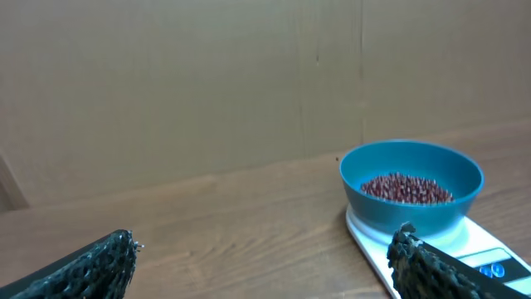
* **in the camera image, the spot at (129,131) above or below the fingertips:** Above.
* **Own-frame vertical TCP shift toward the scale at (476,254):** Down.
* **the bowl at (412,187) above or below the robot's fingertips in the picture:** Above.
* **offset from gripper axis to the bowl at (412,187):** Right by 21.0 centimetres, down by 14.5 centimetres.
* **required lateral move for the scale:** Right.
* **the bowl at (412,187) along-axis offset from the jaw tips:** 25.3 centimetres.
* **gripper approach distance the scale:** 15.5 centimetres.
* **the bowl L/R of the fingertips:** Right.
